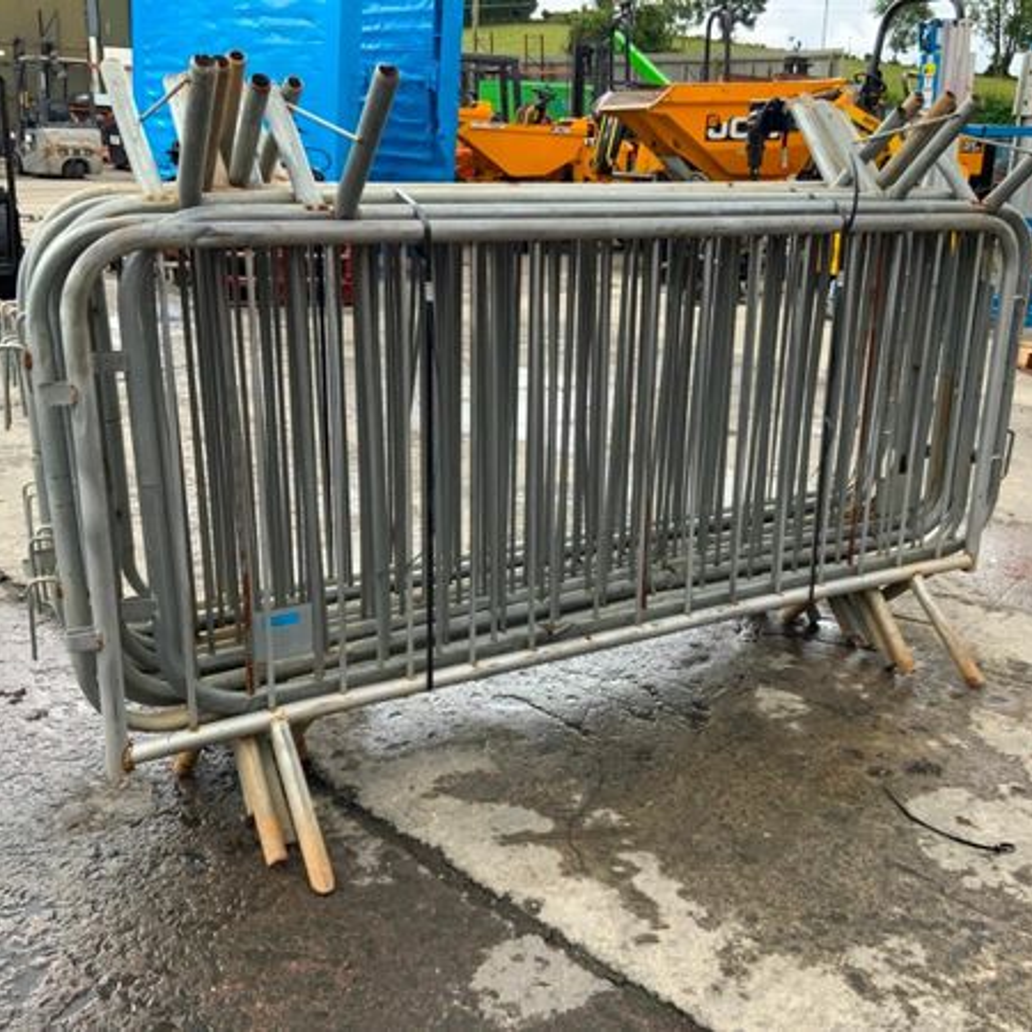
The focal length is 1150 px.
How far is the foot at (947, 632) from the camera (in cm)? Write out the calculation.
Opposite edges: (914, 577), (980, 688)
Physical size ≈ 33.8 cm
Size in the image = √((980 − 914)² + (688 − 577)²) = 129 px
Distance = focal length × physical size / size in the image = 1150 × 33.8 / 129 = 301.3 cm
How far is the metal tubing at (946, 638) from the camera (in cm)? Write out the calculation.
Opposite edges: (914, 577), (980, 688)
Physical size ≈ 34.0 cm
Size in the image = √((980 − 914)² + (688 − 577)²) = 129 px
Distance = focal length × physical size / size in the image = 1150 × 34.0 / 129 = 303.1 cm
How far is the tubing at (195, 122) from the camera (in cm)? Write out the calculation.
Opposite edges: (201, 55), (191, 207)
Physical size ≈ 24.2 cm
Size in the image = √((201 − 191)² + (207 − 55)²) = 152 px
Distance = focal length × physical size / size in the image = 1150 × 24.2 / 152 = 183.1 cm
